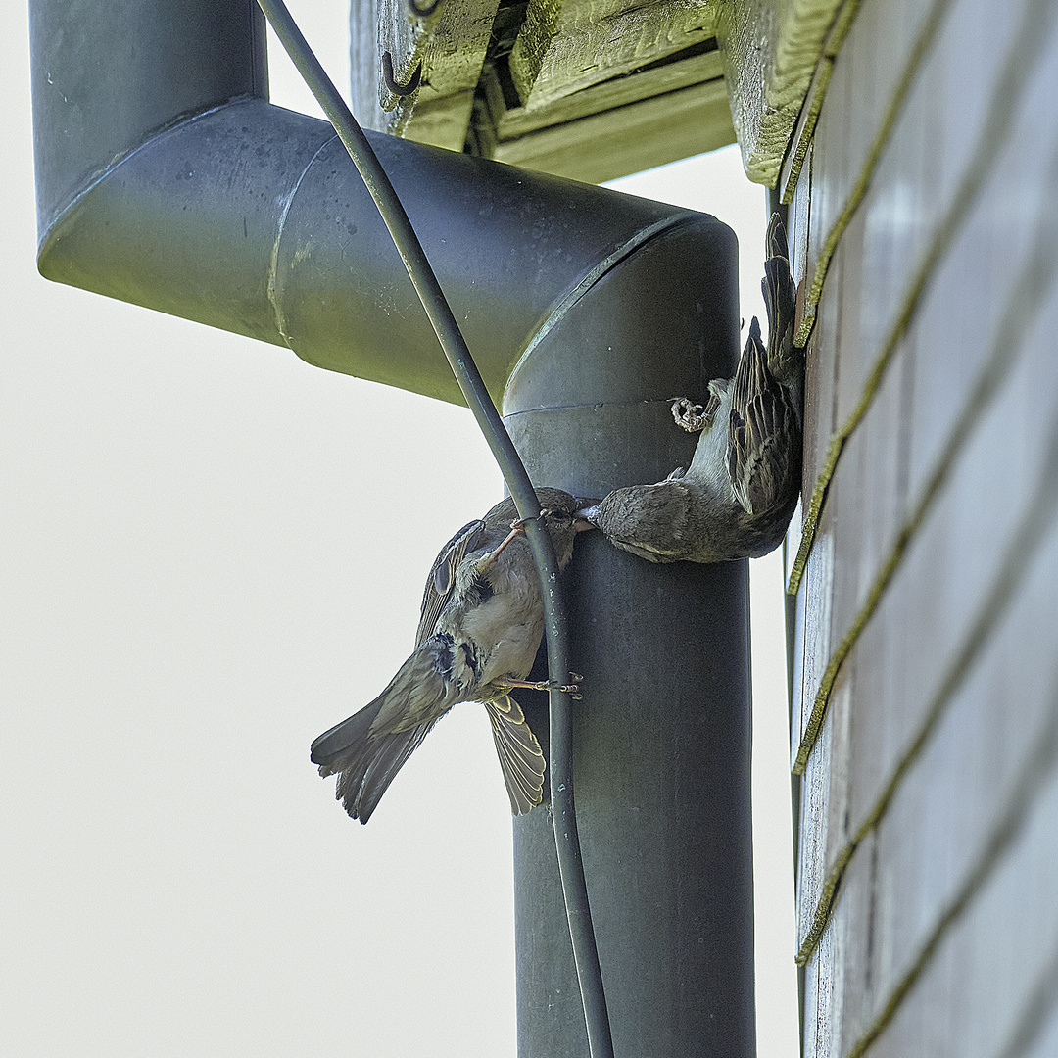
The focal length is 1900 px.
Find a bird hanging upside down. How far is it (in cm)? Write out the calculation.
Location: (728, 450)
Edge pixels: (674, 560), (782, 224)
Span in the image = √((782 - 674)² + (560 - 224)²) = 353 px
Actual span ≈ 12.6 cm
Distance = focal length × actual span / span in the image = 1900 × 12.6 / 353 = 67.8 cm
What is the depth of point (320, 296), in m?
0.73
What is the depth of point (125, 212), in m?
0.74
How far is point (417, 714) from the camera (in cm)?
74.2
